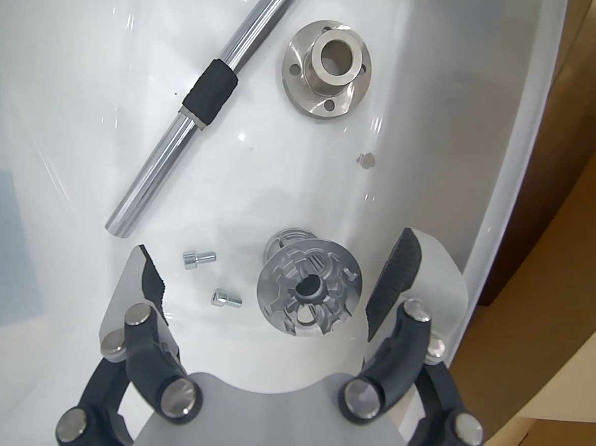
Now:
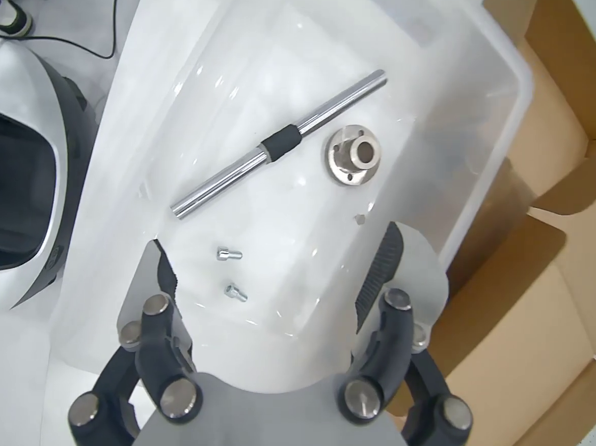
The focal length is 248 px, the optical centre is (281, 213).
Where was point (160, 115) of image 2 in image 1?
[55, 115]
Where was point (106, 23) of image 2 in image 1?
hidden
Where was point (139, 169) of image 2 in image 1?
[58, 190]
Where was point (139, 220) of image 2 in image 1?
[82, 247]
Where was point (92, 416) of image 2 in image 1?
on the gripper
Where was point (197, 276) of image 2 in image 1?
[174, 292]
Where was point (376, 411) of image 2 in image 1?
on the gripper
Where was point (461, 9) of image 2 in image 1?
out of view
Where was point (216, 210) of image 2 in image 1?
[166, 208]
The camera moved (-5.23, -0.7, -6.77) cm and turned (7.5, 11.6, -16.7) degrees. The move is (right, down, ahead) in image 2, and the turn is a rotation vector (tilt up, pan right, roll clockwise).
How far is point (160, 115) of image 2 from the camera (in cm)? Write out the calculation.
Same point in image 1: (55, 115)
Lens distortion: too large to triangulate
Depth by eye: about 19.8 cm
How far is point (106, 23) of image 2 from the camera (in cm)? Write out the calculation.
Same point in image 1: hidden, so can't triangulate
Depth by eye: about 69.8 cm
